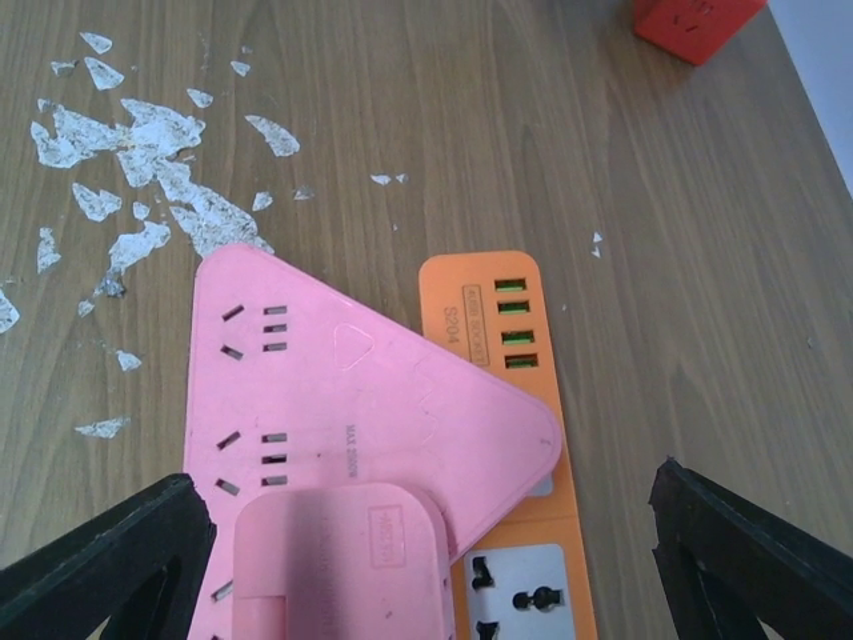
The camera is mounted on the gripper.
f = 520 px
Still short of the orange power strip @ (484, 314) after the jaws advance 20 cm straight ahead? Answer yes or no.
no

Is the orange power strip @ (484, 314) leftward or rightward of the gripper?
right

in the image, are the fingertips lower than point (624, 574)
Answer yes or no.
no

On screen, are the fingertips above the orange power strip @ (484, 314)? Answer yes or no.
no

